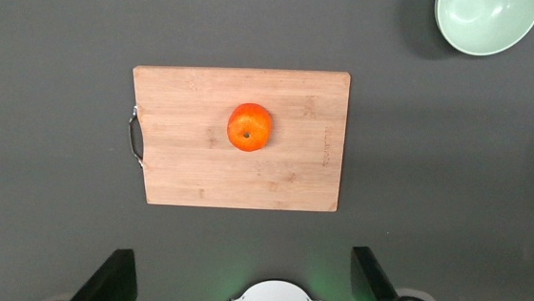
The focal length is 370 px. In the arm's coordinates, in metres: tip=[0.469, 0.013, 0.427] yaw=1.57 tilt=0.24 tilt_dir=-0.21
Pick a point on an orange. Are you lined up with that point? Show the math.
Orange: at (249, 125)
Spot straight below the gripper: (274, 85)
Gap right in the image ≈ -0.035 m
Gap up in the image ≈ -0.046 m
Image right, in the arm's axes = (cos(yaw), sin(yaw)) = (cos(1.57), sin(1.57)) = (0.001, 1.000)
Image up, in the arm's axes = (-sin(yaw), cos(yaw)) = (-1.000, 0.001)
Move = gap right × image right + gap up × image up = -0.035 × (0.001, 1.000) + (-0.046) × (-1.000, 0.001) = (0.046, -0.035) m
Goal = tip + move = (0.469, 0.013) + (0.046, -0.035) = (0.515, -0.022) m
Length of the move = √(0.046² + (-0.035)²) = 0.058 m
Lined up (within 0.02 m)? 0.058 ≥ 0.02, so no
